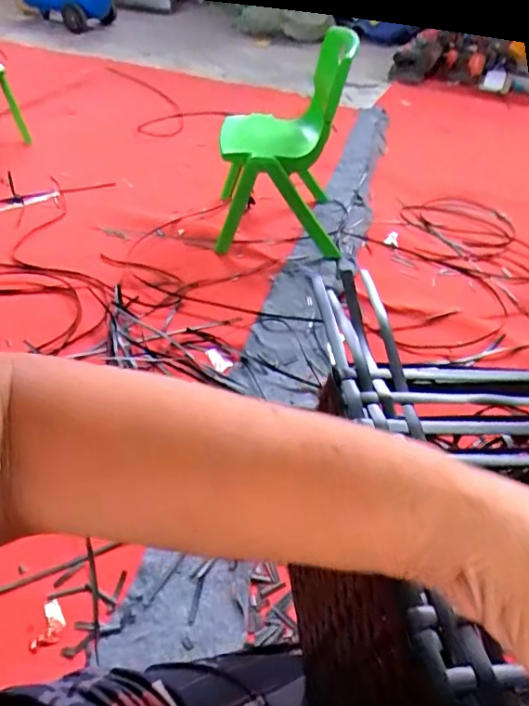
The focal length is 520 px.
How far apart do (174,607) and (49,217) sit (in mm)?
1165

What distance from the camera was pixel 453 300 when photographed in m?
1.407

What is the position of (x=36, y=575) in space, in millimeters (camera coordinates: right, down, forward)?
(-344, 335, 787)

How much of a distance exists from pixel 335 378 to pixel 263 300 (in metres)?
1.044

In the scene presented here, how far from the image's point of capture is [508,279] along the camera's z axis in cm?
147.1

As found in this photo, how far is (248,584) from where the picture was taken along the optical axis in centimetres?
79.5

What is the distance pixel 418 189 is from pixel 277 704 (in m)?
1.669

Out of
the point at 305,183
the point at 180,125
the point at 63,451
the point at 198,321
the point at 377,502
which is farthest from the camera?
the point at 180,125

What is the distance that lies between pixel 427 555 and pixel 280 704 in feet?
0.809

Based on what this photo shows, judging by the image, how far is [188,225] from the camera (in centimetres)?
159.4

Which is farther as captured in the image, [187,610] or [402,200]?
[402,200]

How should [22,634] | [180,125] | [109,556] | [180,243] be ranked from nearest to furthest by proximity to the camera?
1. [22,634]
2. [109,556]
3. [180,243]
4. [180,125]

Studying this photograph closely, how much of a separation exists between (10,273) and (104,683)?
1.132 meters

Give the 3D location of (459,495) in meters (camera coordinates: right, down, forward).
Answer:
(0.068, 0.049, 0.180)

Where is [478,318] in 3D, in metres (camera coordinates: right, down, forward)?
(0.546, -0.089, 1.331)

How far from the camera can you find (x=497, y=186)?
6.147ft

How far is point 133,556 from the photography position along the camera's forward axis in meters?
0.811

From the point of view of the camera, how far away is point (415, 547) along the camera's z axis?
192mm

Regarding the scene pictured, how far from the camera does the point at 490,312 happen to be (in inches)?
54.72

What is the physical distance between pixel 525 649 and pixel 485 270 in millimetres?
1467

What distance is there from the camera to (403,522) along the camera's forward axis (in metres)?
0.189

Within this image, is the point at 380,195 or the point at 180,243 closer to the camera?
the point at 180,243

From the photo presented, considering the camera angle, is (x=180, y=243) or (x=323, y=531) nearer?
(x=323, y=531)
